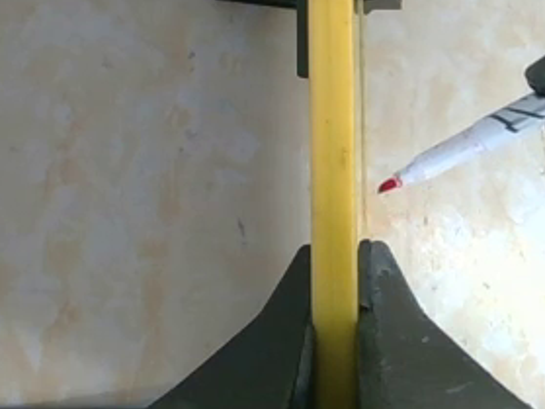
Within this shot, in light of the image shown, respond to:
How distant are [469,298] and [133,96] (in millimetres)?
177

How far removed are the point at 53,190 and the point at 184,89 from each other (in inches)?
2.30

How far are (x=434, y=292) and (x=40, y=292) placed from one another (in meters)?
0.169

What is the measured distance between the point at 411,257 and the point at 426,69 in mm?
81

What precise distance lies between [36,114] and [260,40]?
8.9 centimetres

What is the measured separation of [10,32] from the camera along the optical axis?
27.1 cm

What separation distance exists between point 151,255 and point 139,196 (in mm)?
21

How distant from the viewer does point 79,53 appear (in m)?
0.283

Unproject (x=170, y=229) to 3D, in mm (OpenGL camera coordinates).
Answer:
(-35, -8, -300)

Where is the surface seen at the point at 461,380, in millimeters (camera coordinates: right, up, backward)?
(20, -18, -86)

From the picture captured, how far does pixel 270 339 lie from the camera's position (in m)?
0.100

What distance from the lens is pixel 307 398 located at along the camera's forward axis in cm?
8.3

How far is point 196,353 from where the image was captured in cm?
30.6

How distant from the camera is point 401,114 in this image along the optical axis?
0.354 m

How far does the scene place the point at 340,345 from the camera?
0.100 metres

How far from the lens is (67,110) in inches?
11.06

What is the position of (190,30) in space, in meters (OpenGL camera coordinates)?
(-0.029, 0.063, -0.303)

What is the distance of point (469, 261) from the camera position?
1.230ft

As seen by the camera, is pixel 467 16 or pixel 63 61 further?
pixel 467 16
